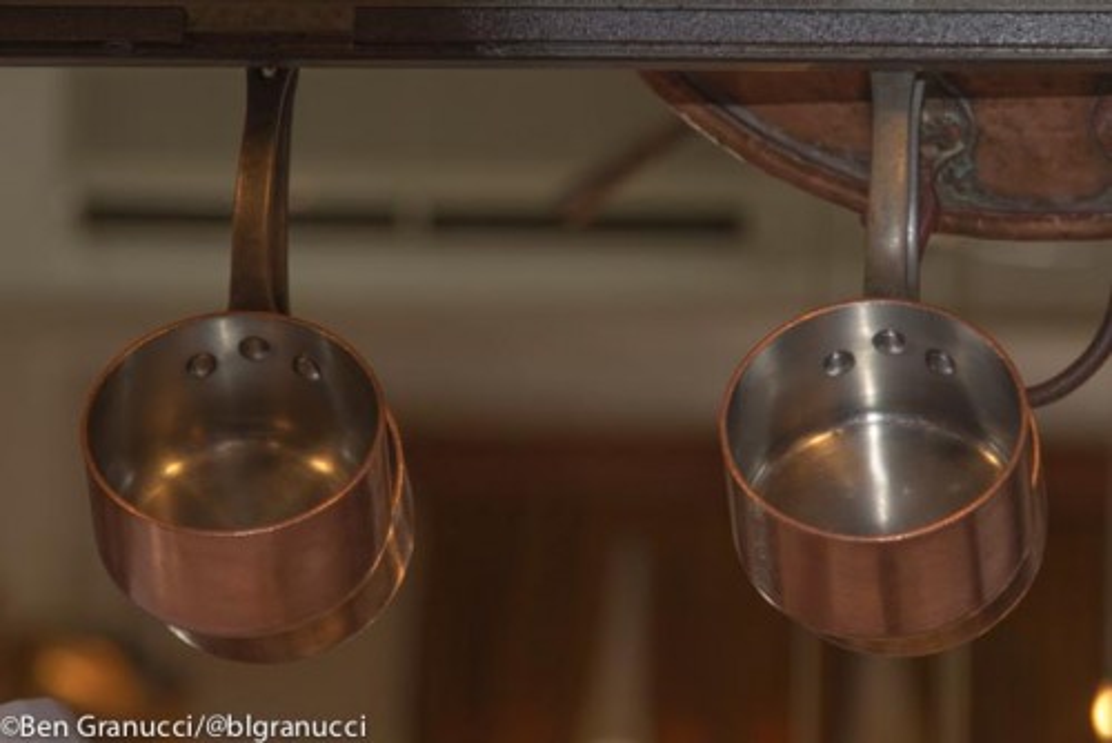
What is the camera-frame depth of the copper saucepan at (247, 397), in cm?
205.1
